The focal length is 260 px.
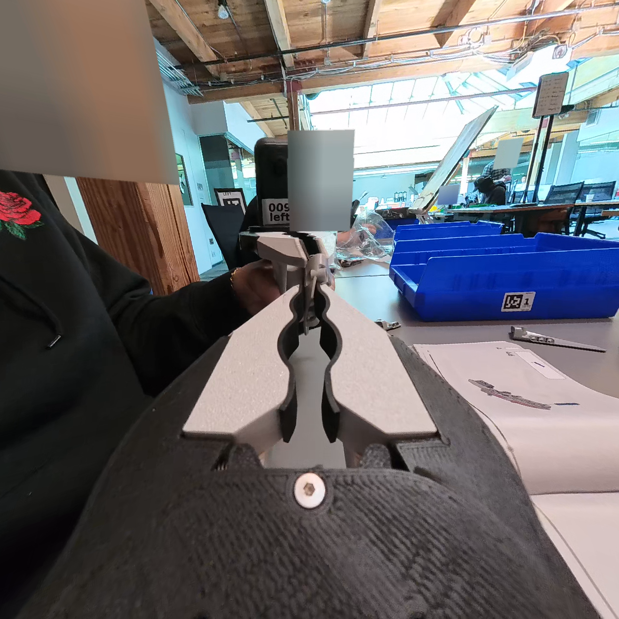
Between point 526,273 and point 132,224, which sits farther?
point 132,224

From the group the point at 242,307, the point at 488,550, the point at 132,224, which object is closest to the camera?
the point at 488,550

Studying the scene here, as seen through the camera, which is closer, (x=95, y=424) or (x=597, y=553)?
(x=597, y=553)

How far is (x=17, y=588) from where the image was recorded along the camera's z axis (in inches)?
5.54

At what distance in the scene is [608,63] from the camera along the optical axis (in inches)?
167.52

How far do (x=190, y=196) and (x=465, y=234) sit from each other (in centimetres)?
471.8

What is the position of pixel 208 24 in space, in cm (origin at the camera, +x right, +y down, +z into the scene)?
(-138.0, -387.3, 353.6)

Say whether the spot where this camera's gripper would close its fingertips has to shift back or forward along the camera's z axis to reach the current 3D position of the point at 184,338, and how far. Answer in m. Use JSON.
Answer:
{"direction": "forward", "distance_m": 0.159}

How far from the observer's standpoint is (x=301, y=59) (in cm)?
425.4

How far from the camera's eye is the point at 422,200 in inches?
50.14

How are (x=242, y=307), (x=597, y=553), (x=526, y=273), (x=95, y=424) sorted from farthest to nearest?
(x=526, y=273) > (x=242, y=307) > (x=95, y=424) > (x=597, y=553)

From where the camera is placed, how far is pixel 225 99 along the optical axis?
449.1 centimetres

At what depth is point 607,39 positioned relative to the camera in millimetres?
3800

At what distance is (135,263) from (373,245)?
27.88 inches

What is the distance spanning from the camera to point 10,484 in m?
0.149

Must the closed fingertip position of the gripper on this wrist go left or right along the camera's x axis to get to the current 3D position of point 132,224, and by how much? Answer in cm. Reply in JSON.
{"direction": "left", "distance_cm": 44.6}

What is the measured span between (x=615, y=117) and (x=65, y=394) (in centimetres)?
777.0

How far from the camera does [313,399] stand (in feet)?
0.845

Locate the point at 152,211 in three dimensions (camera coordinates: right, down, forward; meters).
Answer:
(-0.394, -0.248, 0.654)

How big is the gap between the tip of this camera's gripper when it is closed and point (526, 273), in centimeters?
36.6

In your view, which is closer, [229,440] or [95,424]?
[229,440]

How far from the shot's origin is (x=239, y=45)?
3957mm

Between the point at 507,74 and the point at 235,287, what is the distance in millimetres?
6243

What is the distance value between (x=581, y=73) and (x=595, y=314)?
7.076 meters

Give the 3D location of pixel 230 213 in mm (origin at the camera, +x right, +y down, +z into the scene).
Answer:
(-439, -532, 1441)

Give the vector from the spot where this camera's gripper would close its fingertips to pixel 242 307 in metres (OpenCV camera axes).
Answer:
(-0.079, 0.012, 0.156)

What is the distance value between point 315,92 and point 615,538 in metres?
5.837
